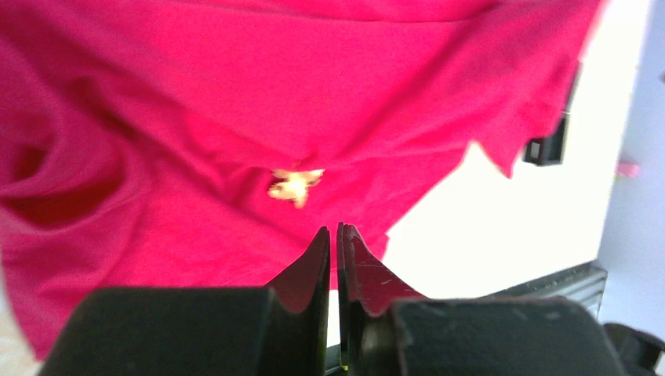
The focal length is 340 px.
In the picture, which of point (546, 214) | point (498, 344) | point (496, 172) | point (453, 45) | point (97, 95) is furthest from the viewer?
point (546, 214)

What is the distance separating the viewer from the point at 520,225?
467mm

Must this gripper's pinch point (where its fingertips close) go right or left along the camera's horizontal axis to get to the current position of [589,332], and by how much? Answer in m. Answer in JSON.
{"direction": "right", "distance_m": 0.024}

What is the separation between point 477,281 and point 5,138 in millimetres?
452

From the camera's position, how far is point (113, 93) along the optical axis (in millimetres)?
139

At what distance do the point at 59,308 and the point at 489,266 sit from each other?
43.4cm

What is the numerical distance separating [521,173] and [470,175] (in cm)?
11.3

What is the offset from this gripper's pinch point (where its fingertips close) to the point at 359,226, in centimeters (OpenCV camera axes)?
(1.9, 1.4, 14.5)

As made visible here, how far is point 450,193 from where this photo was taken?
36.5cm

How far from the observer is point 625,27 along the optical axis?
1.825 feet

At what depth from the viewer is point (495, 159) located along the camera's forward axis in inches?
15.74

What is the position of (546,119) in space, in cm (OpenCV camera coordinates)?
(24.6, -8.1, 39.6)

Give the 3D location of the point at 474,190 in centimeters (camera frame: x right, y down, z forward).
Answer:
(15.6, 0.3, 38.9)

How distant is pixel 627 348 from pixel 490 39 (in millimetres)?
430

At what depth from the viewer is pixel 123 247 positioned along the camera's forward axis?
0.179 m

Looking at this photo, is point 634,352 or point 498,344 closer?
point 498,344

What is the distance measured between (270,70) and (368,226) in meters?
0.162

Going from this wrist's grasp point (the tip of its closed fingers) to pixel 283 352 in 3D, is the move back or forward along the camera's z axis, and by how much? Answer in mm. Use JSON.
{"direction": "back", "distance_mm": 114}

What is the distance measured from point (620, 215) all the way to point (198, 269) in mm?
840

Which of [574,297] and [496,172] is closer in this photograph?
[496,172]

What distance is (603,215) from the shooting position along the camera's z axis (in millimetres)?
655

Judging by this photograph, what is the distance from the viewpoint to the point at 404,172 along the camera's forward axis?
31.6 cm

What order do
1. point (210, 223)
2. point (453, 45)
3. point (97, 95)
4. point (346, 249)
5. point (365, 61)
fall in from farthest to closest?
point (453, 45), point (365, 61), point (210, 223), point (97, 95), point (346, 249)

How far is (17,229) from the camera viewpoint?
119 mm

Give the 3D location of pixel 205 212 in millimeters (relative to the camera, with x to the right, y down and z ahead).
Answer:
(-78, 15, 200)

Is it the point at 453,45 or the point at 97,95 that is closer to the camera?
the point at 97,95

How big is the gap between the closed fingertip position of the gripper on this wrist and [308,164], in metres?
0.093
